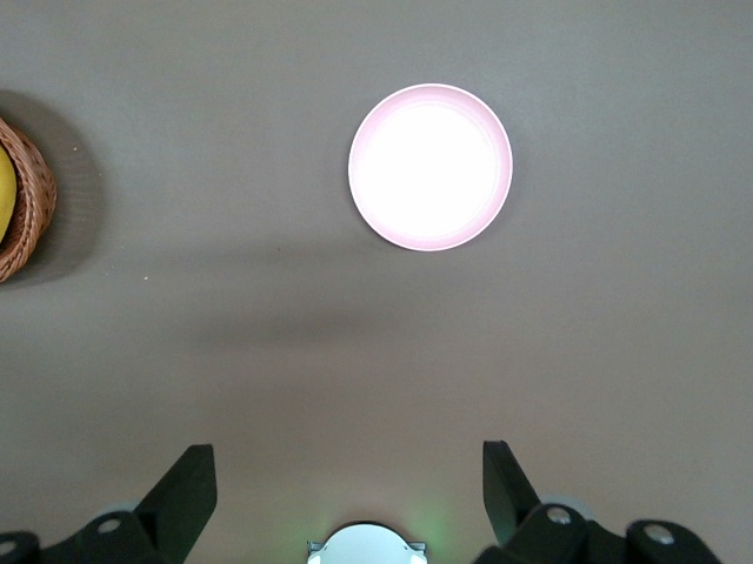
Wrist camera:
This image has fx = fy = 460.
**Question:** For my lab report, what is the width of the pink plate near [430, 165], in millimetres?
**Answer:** 197 mm

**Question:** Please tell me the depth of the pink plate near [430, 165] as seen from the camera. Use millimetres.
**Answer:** 557 mm

